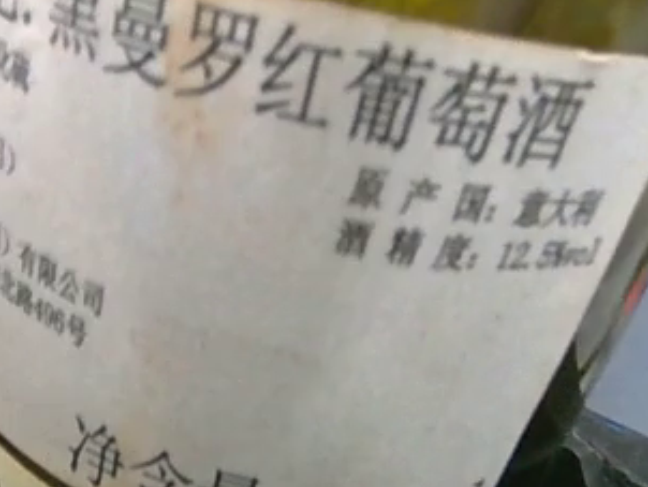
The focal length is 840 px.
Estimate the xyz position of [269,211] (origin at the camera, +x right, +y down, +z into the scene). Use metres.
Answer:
(-0.004, -0.002, 0.060)

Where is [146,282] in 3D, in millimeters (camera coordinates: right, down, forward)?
(-14, 3, 63)

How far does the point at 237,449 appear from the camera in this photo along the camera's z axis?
0.069 meters

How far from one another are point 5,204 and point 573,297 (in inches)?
1.85

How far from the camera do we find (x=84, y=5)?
5.6cm

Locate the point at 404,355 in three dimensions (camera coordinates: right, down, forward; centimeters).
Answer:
(0.6, 0.9, 6.6)

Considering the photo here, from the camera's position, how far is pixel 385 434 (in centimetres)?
7.0

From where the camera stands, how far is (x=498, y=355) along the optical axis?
7.0 centimetres

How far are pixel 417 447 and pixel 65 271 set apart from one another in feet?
0.107

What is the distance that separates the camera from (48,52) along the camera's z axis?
59 mm

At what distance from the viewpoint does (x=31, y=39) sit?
59 millimetres

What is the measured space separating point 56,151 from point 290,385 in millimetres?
25

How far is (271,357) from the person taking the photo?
0.065 metres

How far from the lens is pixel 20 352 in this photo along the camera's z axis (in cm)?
7.1

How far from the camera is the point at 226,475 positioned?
7.0 cm

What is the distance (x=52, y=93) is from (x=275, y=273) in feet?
0.069
